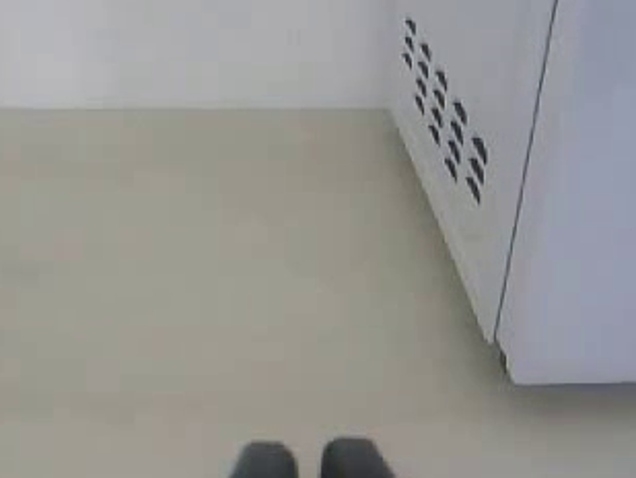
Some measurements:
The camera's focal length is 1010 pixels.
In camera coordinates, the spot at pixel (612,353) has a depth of 39.1 centimetres.
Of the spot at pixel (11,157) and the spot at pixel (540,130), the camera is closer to the spot at pixel (540,130).
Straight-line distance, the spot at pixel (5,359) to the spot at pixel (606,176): 25.6 centimetres.
